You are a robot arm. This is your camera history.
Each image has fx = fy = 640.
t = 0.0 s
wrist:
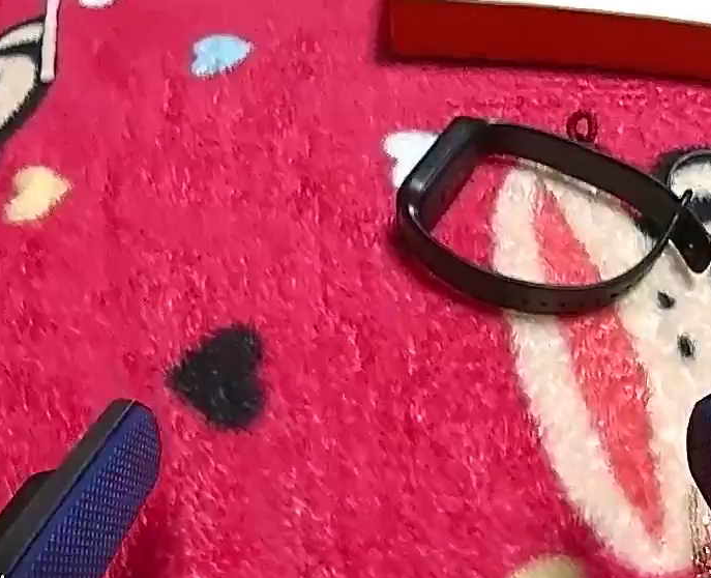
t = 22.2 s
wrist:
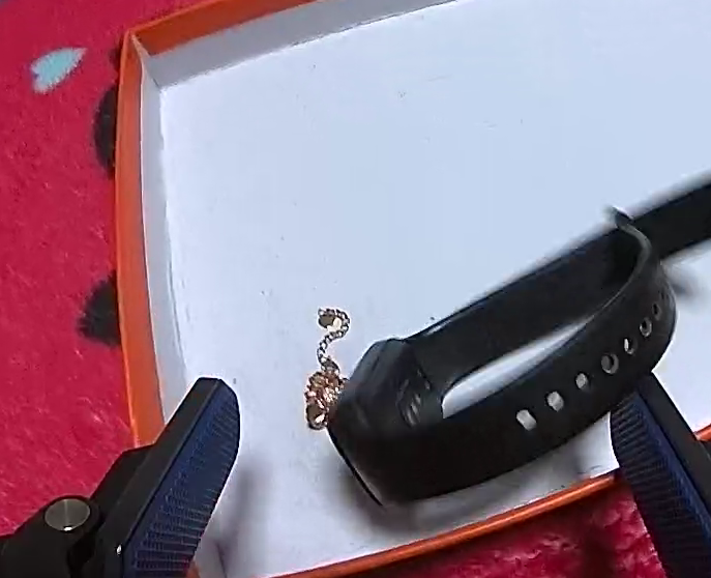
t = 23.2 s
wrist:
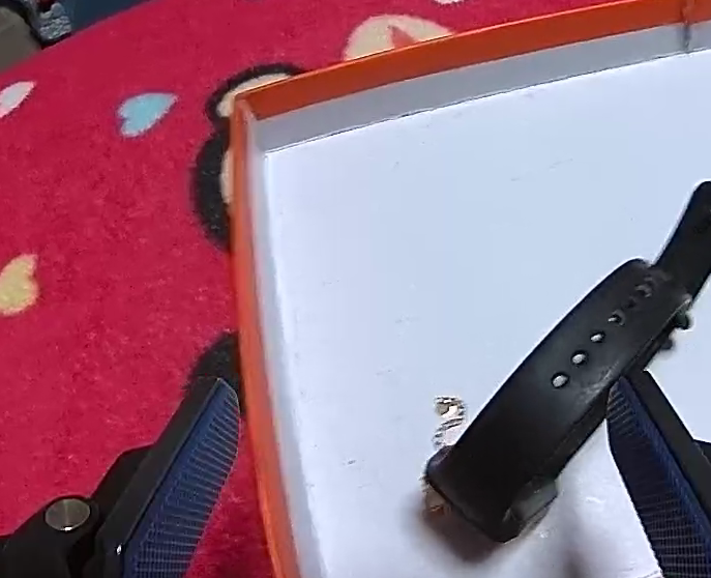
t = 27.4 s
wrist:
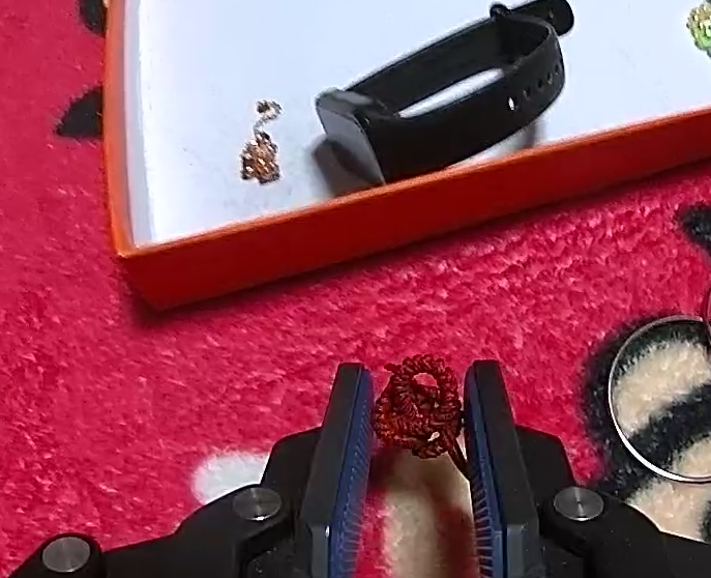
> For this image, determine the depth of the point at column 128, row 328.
17.9 cm
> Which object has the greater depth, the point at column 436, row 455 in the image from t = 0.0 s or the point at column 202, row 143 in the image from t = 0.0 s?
The point at column 202, row 143 in the image from t = 0.0 s
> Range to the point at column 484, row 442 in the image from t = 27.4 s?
9.3 cm
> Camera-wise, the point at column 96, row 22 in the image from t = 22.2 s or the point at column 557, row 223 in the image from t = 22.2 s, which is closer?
The point at column 557, row 223 in the image from t = 22.2 s
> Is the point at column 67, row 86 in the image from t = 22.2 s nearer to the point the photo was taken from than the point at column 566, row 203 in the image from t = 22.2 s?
No
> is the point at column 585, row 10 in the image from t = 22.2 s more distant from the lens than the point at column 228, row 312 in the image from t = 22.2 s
Yes
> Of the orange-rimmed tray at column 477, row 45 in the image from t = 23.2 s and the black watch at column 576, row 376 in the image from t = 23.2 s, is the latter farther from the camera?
No
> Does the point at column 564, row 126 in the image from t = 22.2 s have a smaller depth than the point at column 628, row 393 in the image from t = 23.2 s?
No
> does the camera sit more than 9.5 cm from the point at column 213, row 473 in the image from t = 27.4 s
Yes
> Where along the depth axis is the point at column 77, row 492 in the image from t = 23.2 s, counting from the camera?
19.7 cm
